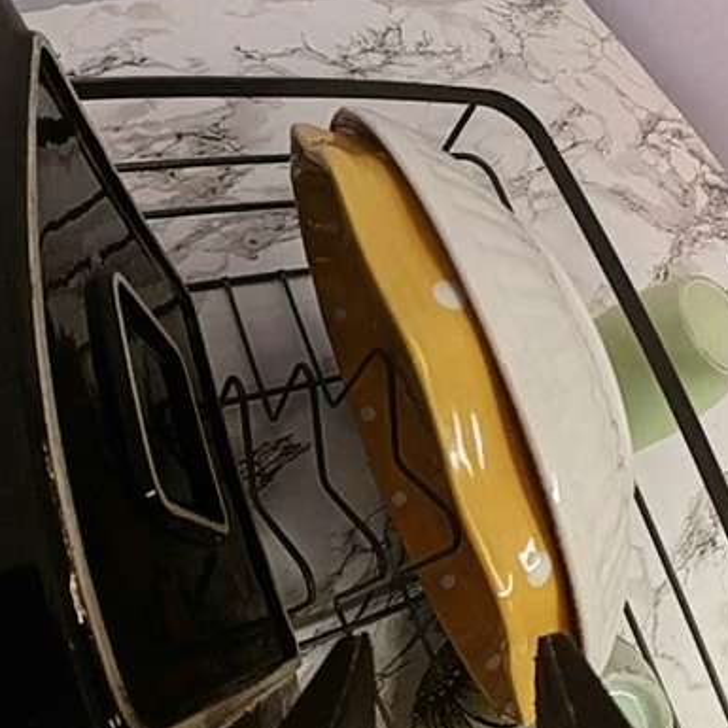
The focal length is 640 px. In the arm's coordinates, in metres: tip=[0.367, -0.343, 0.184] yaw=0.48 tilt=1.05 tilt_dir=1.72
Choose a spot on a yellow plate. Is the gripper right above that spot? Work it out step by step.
Yellow plate: at (519, 568)
Going straight down, the gripper lands at: (246, 666)
Offset right in the image ≈ 0.016 m
Offset up in the image ≈ 0.019 m
Image right, in the arm's axes = (cos(yaw), sin(yaw)) = (cos(0.48), sin(0.48)) = (0.887, 0.462)
Image up, in the arm's axes = (-sin(yaw), cos(yaw)) = (-0.462, 0.887)
Move = offset right * image right + offset up * image up = 0.016 * (0.887, 0.462) + 0.019 * (-0.462, 0.887) = (0.005, 0.024) m
Target = tip + move = (0.367, -0.343) + (0.005, 0.024) = (0.372, -0.319) m
Length of the move = sqrt(0.005^2 + 0.024^2) = 0.025 m
Lined up (within 0.02 m)? 0.025 >= 0.02, so no
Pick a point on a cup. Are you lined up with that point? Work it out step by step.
Cup: at (694, 316)
Going straight down, the gripper lands at: (246, 666)
Offset right in the image ≈ 0.174 m
Offset up in the image ≈ 0.156 m
Image right, in the arm's axes = (cos(yaw), sin(yaw)) = (cos(0.48), sin(0.48)) = (0.887, 0.462)
Image up, in the arm's axes = (-sin(yaw), cos(yaw)) = (-0.462, 0.887)
Move = offset right * image right + offset up * image up = 0.174 * (0.887, 0.462) + 0.156 * (-0.462, 0.887) = (0.082, 0.219) m
Target = tip + move = (0.367, -0.343) + (0.082, 0.219) = (0.449, -0.124) m
Length of the move = sqrt(0.082^2 + 0.219^2) = 0.234 m
Lined up (within 0.02 m)? 0.234 >= 0.02, so no
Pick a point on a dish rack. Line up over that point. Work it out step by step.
Dish rack: at (388, 592)
Going straight down, the gripper lands at: (246, 666)
Offset right in the image ≈ 0.061 m
Offset up in the image ≈ 0.038 m
Image right, in the arm's axes = (cos(yaw), sin(yaw)) = (cos(0.48), sin(0.48)) = (0.887, 0.462)
Image up, in the arm's axes = (-sin(yaw), cos(yaw)) = (-0.462, 0.887)
Move = offset right * image right + offset up * image up = 0.061 * (0.887, 0.462) + 0.038 * (-0.462, 0.887) = (0.037, 0.062) m
Target = tip + move = (0.367, -0.343) + (0.037, 0.062) = (0.404, -0.281) m
Length of the move = sqrt(0.037^2 + 0.062^2) = 0.072 m
Lined up before moving (within 0.02 m)? 0.072 >= 0.02, so no
